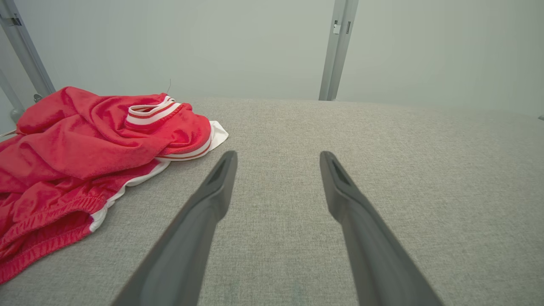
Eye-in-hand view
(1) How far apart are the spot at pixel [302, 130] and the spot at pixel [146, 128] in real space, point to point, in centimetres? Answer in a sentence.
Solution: The 3D distance between the spot at pixel [302, 130] and the spot at pixel [146, 128] comes to 20.8 cm.
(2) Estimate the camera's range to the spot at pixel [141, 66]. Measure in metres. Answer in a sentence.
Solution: The spot at pixel [141, 66] sits 0.605 m from the camera.
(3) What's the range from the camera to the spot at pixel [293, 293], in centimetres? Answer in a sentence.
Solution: Along the camera's viewing axis, the spot at pixel [293, 293] is 15.2 cm out.
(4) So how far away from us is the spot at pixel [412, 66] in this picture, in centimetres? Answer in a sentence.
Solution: Measured from the camera, the spot at pixel [412, 66] is 62.8 cm away.
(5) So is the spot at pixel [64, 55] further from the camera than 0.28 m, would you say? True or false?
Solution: true
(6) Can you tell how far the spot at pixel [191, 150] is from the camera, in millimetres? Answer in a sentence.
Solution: In this image, the depth of the spot at pixel [191, 150] is roughly 231 mm.
